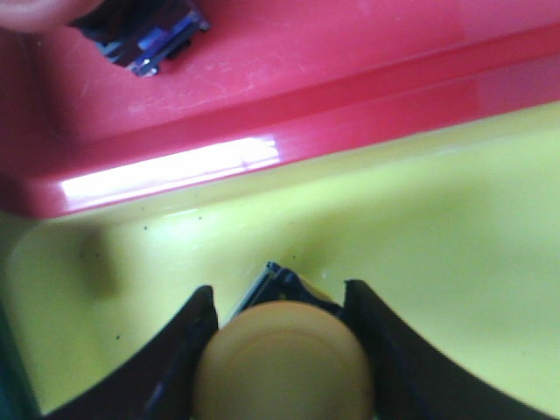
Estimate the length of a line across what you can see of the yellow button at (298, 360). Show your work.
True size ≈ 3.4 cm
Opposite edges: (201, 360), (367, 360)
Size in pixels = 367 − 201 = 166 px
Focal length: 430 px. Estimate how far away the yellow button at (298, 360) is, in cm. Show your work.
Distance = focal length × true size / size in pixels = 430 × 3.4 / 166 = 8.8 cm
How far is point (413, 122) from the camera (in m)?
0.13
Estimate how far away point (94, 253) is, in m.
0.18
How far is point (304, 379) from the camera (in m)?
0.09
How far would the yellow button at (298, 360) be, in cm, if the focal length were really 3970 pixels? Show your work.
Distance = focal length × true size / size in pixels = 3970 × 3.4 / 166 = 81.3 cm
